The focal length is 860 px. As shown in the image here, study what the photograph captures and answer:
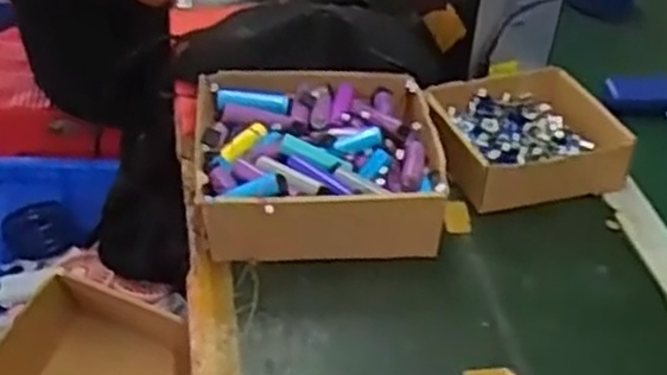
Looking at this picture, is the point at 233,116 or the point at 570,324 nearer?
the point at 570,324

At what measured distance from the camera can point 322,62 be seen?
852mm

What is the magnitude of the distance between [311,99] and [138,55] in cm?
26.4

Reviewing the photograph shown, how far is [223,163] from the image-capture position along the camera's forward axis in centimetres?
73.2

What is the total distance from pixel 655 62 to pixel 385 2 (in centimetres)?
34.7

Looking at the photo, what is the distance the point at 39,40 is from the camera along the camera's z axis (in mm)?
1186

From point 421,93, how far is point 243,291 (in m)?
0.280

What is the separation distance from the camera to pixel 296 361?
2.108 ft

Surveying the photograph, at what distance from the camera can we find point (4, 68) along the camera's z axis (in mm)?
1304

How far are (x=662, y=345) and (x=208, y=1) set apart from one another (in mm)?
743

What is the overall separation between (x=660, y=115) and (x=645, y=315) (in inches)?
13.79

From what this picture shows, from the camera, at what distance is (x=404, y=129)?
80.0 centimetres

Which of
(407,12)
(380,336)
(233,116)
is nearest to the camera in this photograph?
(380,336)

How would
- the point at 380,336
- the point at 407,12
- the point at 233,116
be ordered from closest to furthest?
the point at 380,336, the point at 233,116, the point at 407,12

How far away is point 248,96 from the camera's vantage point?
80.8 cm

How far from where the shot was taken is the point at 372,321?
2.197 ft

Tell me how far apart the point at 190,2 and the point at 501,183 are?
1.757 ft

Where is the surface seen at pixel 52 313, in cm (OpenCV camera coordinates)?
(-27.7, 12.5, 84.0)

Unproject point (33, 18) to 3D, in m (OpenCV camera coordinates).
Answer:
(-0.396, -0.221, 1.163)

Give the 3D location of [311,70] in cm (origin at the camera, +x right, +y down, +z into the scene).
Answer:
(-2.1, -11.2, 85.1)

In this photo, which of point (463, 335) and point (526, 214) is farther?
point (526, 214)

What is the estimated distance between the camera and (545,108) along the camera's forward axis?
894mm

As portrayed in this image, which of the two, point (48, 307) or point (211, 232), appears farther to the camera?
point (48, 307)
